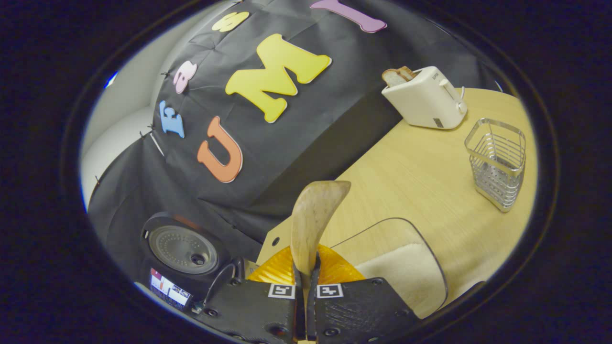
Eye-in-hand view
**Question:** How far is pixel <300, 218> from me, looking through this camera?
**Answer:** Around 0.093 m.

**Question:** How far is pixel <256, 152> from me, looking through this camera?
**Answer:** Around 0.650 m.

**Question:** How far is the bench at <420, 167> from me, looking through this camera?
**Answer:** Around 0.298 m.

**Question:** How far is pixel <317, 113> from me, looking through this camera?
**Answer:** Around 0.500 m.

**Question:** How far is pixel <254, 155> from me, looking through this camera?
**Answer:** Around 0.659 m.

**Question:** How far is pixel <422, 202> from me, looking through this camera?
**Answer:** Around 0.240 m.

